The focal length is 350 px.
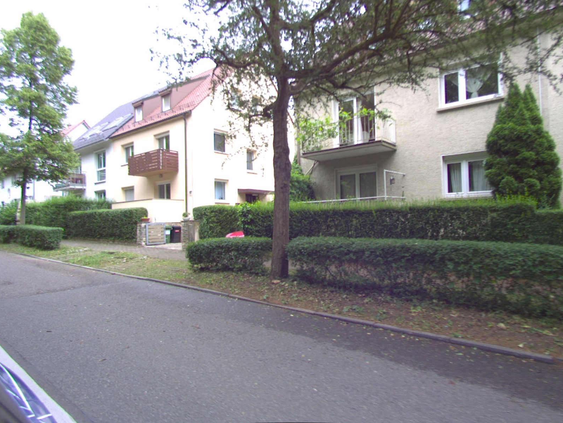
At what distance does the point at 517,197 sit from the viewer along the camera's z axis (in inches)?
299

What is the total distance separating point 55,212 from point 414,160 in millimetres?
23451

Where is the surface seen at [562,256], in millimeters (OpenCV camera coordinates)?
(3337, 520, 4050)

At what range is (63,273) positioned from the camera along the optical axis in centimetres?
980

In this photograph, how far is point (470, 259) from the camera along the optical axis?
4752mm

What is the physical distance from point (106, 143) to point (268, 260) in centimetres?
2273

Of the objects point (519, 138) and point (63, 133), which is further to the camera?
point (63, 133)

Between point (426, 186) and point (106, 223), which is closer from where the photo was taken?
point (426, 186)

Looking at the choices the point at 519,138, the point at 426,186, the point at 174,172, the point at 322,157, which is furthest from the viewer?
the point at 174,172

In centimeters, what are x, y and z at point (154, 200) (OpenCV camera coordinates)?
(-663, -57, 1866)

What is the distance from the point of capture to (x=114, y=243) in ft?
62.7

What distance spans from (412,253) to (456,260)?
25.9 inches

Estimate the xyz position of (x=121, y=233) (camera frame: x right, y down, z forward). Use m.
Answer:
(-8.31, 1.11, 18.62)

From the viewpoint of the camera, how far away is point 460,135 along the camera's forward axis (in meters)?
11.0

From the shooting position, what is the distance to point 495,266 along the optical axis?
14.8 ft

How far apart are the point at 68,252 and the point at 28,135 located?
6779 millimetres

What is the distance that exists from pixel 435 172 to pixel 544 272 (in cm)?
769

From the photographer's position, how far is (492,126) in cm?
1039

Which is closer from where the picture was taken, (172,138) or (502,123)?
(502,123)

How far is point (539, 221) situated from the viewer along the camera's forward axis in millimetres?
7214

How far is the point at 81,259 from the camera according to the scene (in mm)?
12061

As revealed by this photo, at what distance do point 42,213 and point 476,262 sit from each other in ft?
94.7

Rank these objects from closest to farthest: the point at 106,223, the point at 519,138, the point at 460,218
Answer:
the point at 460,218 → the point at 519,138 → the point at 106,223
